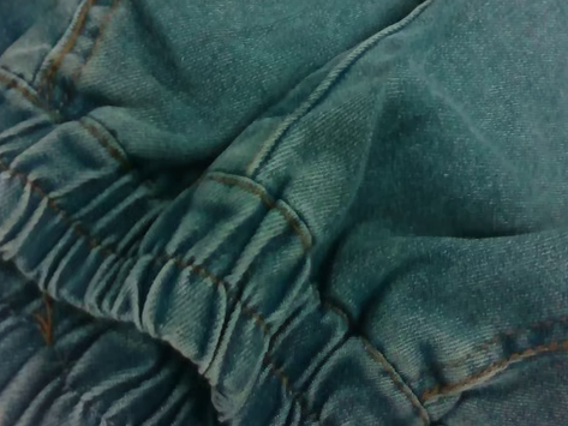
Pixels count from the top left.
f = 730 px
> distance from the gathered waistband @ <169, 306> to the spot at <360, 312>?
Approximately 5.4 centimeters.
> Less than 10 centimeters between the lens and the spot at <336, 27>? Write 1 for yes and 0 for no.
0
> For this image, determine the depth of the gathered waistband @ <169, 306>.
Approximately 17.1 centimeters.
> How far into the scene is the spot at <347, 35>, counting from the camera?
Approximately 23.7 centimeters.
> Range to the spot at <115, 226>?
Approximately 18.3 centimeters.
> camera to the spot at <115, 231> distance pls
Approximately 18.2 centimeters.
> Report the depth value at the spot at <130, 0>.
Approximately 21.0 centimeters.
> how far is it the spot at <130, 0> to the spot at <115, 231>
Approximately 7.2 centimeters.
